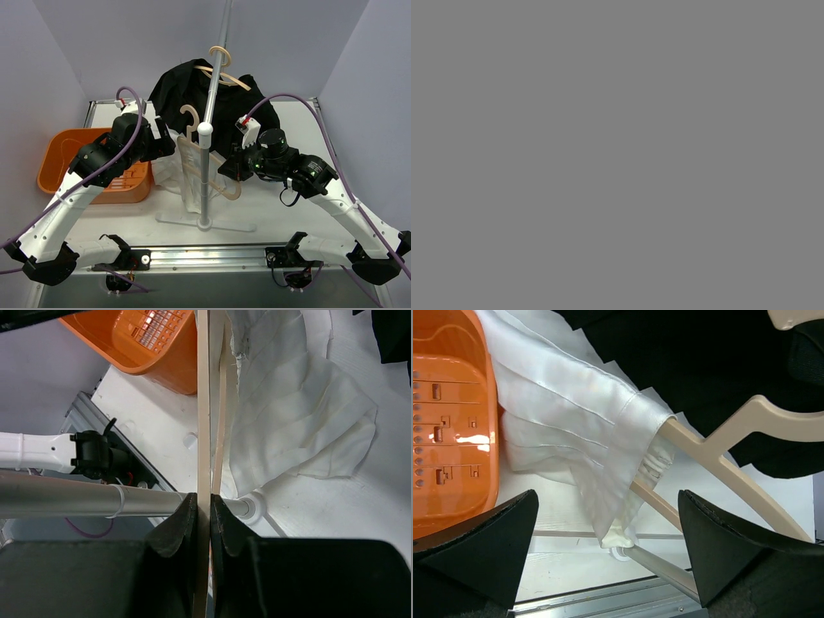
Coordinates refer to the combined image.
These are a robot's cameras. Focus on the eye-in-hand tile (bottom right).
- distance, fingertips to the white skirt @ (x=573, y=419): 9.9 cm
